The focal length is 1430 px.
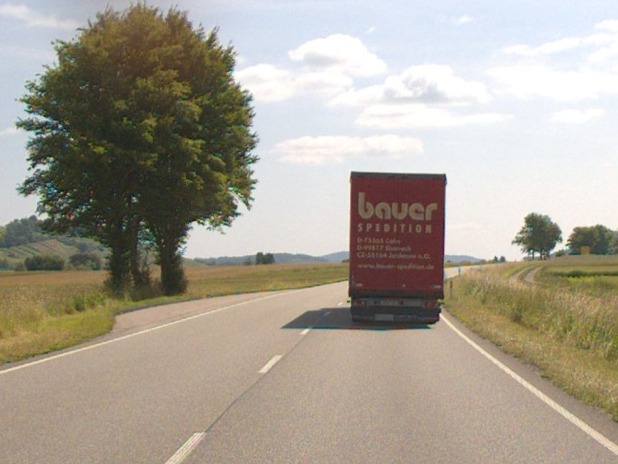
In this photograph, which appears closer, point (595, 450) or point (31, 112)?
point (595, 450)

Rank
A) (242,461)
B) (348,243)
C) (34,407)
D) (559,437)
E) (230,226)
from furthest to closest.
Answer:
(230,226) → (348,243) → (34,407) → (559,437) → (242,461)

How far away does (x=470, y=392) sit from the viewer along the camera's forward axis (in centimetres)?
1814

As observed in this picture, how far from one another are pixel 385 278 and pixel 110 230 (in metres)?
30.9

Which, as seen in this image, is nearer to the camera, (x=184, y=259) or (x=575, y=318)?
(x=575, y=318)

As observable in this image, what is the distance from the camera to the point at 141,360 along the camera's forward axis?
2408 centimetres

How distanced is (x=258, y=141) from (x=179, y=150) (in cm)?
751

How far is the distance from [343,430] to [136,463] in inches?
118

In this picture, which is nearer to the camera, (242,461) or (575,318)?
(242,461)

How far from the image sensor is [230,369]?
21.8 meters

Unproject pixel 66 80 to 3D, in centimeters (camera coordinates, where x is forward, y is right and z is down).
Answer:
(6698, -1113, -667)

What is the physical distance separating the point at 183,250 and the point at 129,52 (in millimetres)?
10644

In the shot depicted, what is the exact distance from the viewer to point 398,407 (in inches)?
634

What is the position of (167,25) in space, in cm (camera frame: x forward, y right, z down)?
(6864, -672, -935)

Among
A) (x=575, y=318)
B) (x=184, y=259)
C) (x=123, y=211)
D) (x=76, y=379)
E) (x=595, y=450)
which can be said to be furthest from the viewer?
(x=184, y=259)

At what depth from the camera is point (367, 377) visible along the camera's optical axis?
66.8 feet

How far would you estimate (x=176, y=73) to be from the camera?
67801 mm

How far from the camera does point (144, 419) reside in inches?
576

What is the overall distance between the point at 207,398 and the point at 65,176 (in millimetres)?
48238

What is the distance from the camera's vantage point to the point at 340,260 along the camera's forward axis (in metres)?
37.1

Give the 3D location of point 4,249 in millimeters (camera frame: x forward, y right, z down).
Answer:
(79682, -16683, 963)

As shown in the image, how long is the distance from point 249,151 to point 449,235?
116 feet

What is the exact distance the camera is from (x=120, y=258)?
2636 inches
